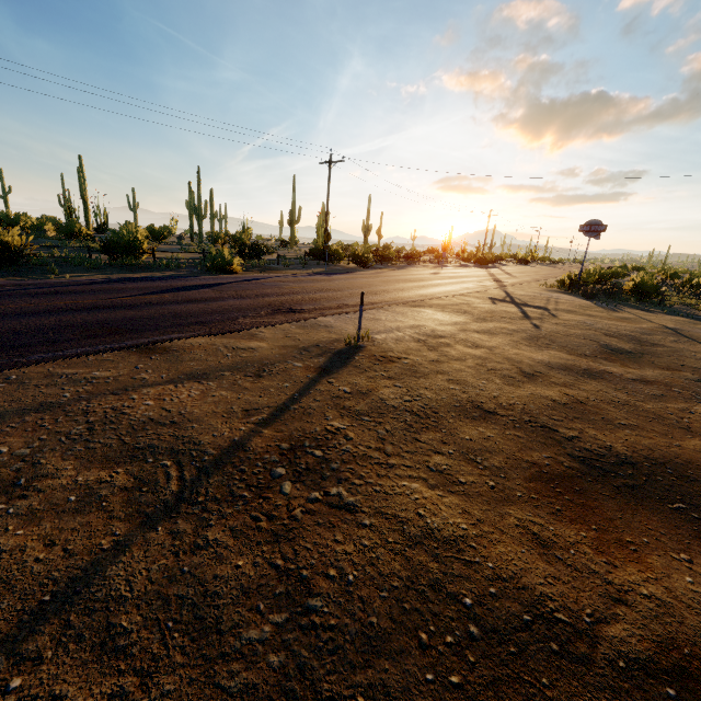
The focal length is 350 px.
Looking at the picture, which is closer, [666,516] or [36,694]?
[36,694]

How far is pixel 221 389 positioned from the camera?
4910 millimetres

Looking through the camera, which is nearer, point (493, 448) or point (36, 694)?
point (36, 694)

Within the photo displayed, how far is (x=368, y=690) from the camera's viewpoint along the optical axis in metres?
1.84

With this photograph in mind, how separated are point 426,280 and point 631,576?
2012 cm

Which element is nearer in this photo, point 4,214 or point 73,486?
point 73,486

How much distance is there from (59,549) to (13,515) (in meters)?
0.59

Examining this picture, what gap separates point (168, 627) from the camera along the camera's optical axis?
6.59ft

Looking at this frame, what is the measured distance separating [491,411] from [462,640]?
3.47 m

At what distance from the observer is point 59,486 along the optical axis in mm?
2920

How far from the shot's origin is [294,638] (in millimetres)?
2020

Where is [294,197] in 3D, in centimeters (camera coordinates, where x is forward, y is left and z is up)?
(4531, 729, 1975)

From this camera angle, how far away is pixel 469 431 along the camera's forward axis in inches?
180

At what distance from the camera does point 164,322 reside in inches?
299

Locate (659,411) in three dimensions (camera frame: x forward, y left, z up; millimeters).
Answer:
(6094, -5380, -1057)

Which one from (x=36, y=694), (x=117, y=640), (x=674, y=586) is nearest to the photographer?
(x=36, y=694)

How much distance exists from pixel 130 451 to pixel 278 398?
186 cm

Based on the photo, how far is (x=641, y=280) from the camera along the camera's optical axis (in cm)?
2267

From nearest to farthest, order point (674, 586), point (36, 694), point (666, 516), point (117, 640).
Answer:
point (36, 694), point (117, 640), point (674, 586), point (666, 516)

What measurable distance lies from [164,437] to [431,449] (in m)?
2.92

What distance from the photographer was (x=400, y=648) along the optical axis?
6.71 feet

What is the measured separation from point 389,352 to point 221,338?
11.2ft

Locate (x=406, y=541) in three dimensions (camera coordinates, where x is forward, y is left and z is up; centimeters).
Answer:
(276, -44, -150)
